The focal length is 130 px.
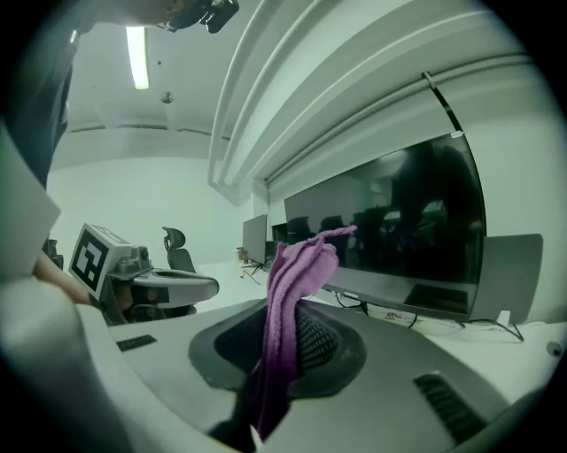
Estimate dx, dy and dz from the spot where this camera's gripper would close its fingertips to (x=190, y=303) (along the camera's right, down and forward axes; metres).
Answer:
(-0.106, 0.035, 0.027)

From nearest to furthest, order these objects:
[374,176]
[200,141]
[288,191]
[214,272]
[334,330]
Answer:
[334,330], [374,176], [214,272], [288,191], [200,141]

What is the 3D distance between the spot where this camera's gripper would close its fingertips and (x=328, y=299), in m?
0.523

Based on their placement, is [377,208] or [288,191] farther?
[288,191]

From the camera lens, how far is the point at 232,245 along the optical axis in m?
2.074

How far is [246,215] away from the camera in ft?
5.902

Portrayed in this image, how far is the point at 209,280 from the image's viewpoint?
0.513 ft

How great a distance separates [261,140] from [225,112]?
43.8 centimetres

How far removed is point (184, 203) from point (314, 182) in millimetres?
1899

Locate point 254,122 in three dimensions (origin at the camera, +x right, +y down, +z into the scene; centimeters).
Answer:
(-27.2, -104.7, 106.1)

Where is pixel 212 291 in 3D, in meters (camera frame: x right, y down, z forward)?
(-0.094, 0.080, 0.156)

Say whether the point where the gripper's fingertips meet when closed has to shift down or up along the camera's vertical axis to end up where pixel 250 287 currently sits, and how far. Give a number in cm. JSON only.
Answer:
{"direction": "down", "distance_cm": 28.1}

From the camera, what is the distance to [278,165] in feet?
4.288

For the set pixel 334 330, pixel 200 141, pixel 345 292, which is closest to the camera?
pixel 334 330

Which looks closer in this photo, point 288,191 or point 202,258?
point 288,191

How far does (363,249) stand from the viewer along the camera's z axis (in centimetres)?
30.9

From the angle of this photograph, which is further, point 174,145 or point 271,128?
point 174,145

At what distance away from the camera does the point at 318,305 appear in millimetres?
85

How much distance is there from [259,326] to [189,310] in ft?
0.497

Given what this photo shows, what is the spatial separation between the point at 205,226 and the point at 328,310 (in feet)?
7.187

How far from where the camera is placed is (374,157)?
59.8 cm

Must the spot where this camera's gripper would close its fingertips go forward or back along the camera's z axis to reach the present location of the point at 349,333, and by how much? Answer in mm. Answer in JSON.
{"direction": "back", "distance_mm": 55}

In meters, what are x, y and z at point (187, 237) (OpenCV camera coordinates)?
(-1.417, 0.091, 1.736)

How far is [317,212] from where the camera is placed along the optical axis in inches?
17.01

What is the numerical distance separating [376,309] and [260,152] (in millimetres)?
1585

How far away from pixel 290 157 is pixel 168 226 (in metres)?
1.894

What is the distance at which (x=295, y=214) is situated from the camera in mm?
538
